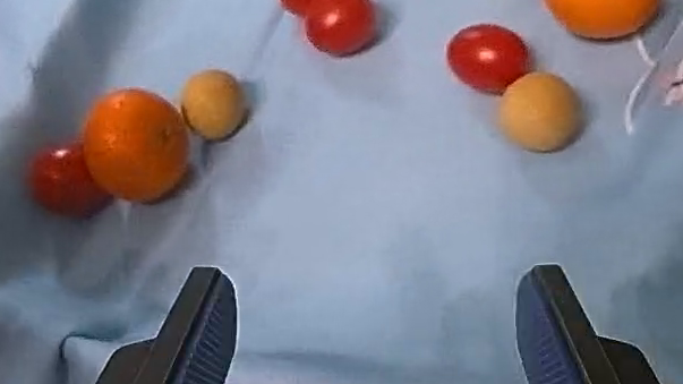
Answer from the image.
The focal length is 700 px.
To get the red tomato at column 488, row 58 out of the picture by the shortest sideways route, do I slide it right or left?
A) right B) left
A

Suppose the photo fades out column by column, beginning on the right. Is the red tomato at column 488, row 58 gone before the middle of the picture?
A) yes B) no
A

